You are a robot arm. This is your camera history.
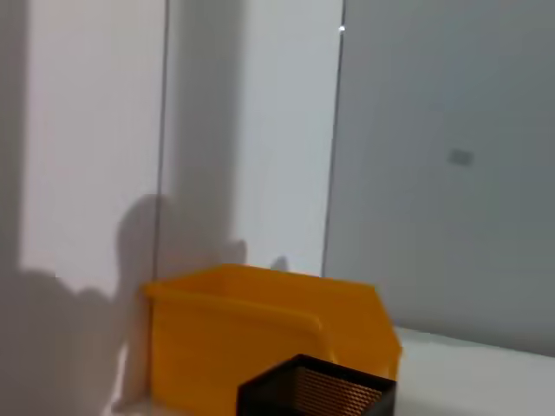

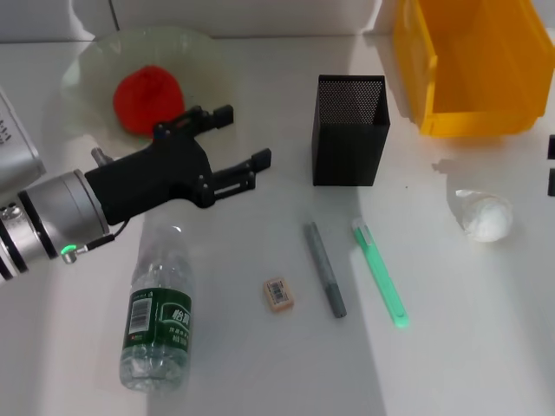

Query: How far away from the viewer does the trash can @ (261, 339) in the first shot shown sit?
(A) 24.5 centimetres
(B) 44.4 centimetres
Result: B
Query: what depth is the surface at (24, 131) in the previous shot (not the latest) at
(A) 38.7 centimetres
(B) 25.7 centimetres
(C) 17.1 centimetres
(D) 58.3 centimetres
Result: A
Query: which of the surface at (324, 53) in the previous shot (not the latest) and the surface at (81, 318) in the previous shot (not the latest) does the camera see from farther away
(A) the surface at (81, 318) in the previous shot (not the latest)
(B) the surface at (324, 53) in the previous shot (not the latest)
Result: B
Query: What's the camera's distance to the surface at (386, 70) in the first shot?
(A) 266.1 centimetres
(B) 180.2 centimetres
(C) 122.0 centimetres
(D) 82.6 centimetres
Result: D
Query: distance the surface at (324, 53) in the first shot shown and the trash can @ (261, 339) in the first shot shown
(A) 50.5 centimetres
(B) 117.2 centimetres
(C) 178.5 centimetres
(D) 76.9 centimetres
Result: A
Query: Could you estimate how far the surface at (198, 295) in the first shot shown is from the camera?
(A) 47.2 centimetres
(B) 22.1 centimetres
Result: A
